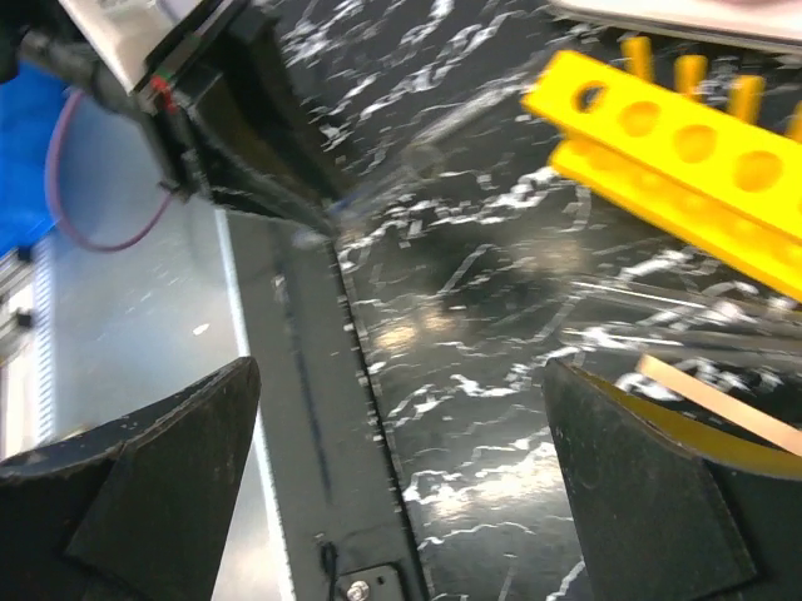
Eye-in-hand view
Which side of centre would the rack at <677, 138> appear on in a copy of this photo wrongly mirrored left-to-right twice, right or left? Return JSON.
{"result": "right"}
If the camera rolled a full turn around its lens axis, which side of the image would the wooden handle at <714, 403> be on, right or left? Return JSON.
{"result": "right"}
